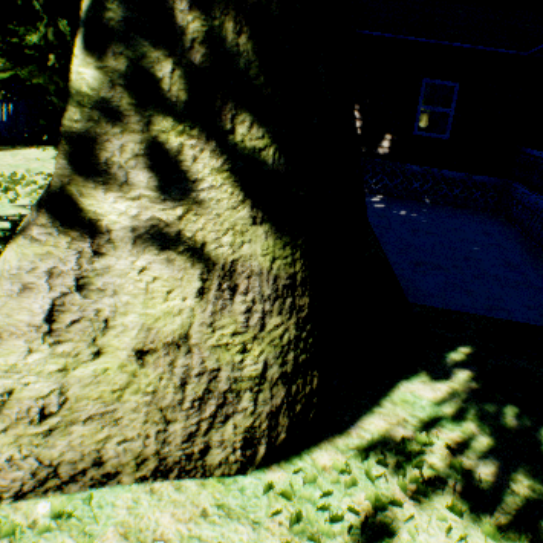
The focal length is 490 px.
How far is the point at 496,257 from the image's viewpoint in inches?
359

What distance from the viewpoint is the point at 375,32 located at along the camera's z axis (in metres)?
11.9

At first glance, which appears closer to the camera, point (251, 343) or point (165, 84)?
point (165, 84)

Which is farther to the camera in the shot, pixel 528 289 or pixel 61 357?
pixel 528 289

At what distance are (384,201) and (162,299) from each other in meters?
11.4

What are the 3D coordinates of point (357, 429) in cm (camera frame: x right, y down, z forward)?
(70, 123, 395)

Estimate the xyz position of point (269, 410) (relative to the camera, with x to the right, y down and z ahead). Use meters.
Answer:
(0.02, 0.90, 3.36)

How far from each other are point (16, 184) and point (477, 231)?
393 inches

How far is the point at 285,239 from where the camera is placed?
10.6 ft

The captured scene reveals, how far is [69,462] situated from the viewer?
316 centimetres

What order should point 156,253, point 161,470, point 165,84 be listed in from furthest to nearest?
point 161,470 → point 156,253 → point 165,84

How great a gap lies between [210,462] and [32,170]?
10672 millimetres

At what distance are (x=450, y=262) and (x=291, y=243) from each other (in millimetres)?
6109

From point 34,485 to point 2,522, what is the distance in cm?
21

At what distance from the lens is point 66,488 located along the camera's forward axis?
10.6 ft

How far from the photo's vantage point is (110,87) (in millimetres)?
2935

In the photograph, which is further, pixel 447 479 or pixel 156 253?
pixel 447 479

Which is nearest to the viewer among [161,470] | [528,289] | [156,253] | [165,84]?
[165,84]

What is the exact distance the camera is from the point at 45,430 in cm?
308

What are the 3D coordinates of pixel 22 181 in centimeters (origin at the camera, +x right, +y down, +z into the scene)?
(-507, -194, 1088)

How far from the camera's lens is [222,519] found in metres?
3.11

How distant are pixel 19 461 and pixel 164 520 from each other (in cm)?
87

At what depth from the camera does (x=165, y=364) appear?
3.15 meters
